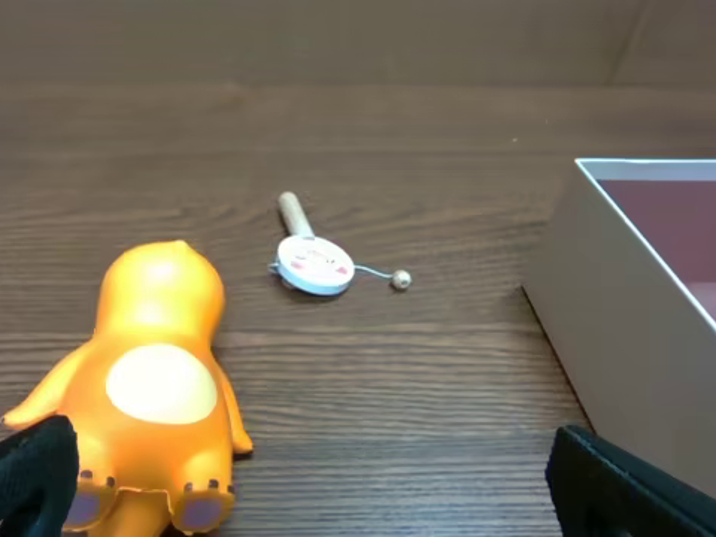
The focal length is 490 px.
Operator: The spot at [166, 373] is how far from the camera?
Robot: Roughly 17 centimeters from the viewpoint.
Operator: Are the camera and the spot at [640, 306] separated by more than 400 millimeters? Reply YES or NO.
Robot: NO
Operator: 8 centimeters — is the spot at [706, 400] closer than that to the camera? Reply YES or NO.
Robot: NO
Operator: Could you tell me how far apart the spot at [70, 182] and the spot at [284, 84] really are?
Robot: Somewhere around 26 centimeters.
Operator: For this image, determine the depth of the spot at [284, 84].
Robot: Roughly 54 centimeters.
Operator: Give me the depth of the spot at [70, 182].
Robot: It's 37 centimeters away.
